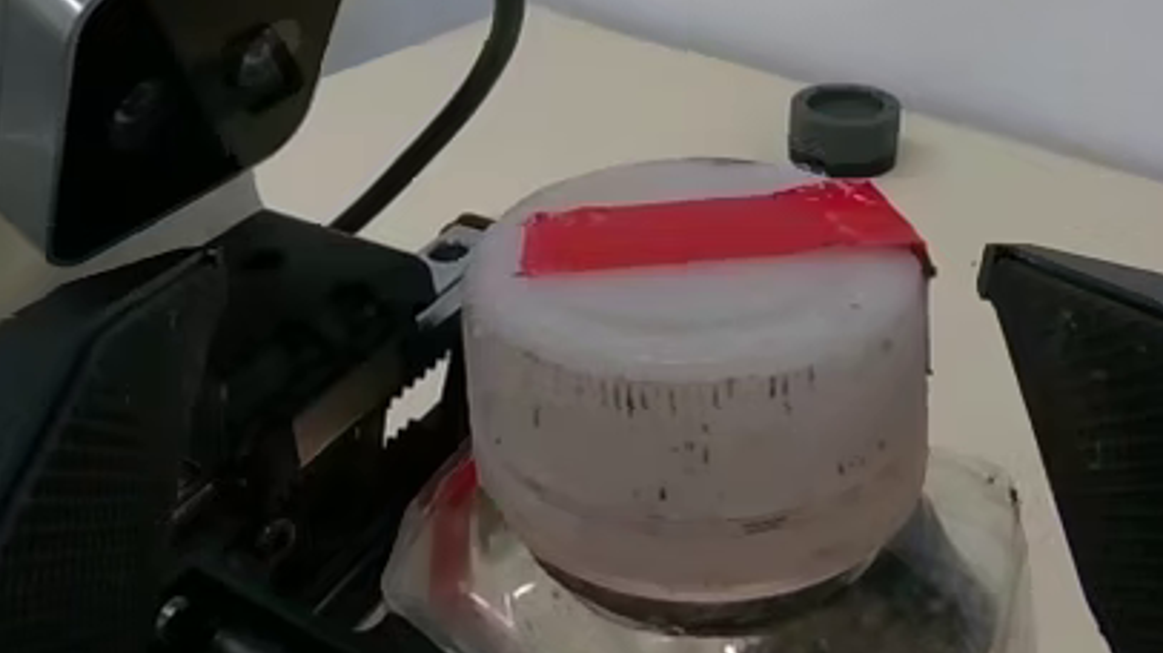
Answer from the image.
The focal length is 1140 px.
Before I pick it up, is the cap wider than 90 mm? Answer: no
